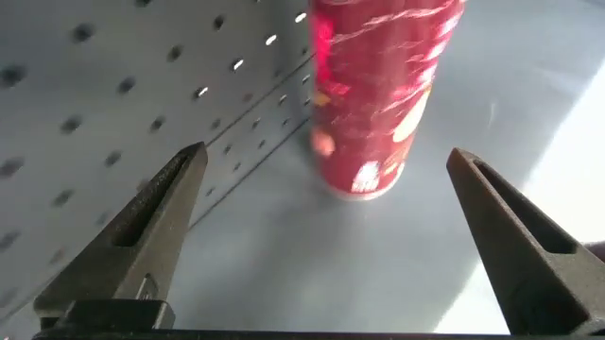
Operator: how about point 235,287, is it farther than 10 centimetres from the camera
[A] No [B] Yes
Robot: B
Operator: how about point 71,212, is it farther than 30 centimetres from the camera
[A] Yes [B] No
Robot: B
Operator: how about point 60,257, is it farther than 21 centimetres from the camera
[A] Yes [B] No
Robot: B
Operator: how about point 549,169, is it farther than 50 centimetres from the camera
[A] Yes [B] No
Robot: B
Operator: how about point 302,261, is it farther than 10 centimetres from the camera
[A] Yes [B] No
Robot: A
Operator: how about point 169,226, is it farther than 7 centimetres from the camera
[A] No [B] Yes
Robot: B
